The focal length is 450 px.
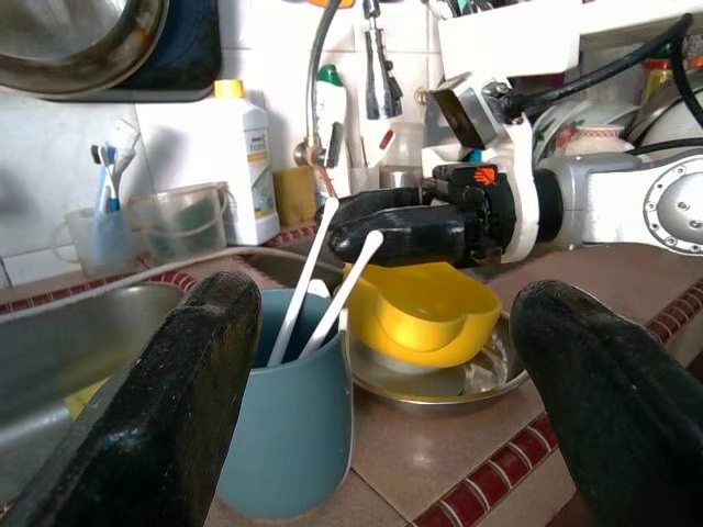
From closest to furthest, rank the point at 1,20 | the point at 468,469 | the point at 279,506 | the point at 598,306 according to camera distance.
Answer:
the point at 598,306
the point at 279,506
the point at 468,469
the point at 1,20

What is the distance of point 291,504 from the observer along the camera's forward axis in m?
0.217

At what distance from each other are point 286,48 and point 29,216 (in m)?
0.447

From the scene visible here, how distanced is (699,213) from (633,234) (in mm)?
32

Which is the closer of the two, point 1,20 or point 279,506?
point 279,506

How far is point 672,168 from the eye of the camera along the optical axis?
0.236m

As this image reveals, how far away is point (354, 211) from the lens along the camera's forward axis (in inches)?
10.47

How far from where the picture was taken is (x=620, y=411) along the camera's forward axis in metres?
0.065

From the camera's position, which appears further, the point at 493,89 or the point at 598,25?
the point at 598,25

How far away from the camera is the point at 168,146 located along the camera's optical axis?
63.6 centimetres

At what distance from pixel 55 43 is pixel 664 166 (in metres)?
0.572

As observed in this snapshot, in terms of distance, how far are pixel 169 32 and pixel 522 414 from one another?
58.3 centimetres

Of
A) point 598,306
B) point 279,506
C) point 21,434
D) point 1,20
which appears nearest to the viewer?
point 598,306

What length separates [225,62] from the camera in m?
0.659

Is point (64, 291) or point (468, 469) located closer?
point (468, 469)

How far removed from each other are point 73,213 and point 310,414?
508 mm

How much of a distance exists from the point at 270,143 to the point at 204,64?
16.7cm

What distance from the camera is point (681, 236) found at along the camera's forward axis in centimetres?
23.9

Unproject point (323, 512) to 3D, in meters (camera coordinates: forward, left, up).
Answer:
(0.225, 0.015, -0.128)

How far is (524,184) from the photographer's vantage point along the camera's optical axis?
0.799 feet

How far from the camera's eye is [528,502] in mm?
265

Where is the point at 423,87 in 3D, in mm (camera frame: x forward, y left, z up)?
(915, -146, 367)

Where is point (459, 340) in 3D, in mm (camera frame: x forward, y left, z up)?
(265, -64, -47)
